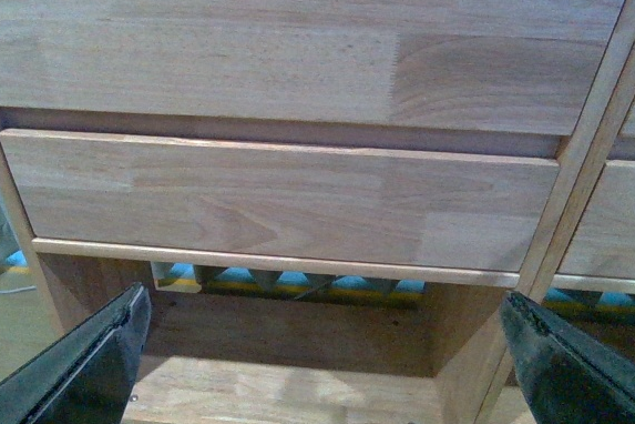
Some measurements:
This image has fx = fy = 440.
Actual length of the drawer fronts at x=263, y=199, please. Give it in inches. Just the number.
21.1

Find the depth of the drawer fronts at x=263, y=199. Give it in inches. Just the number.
17.6

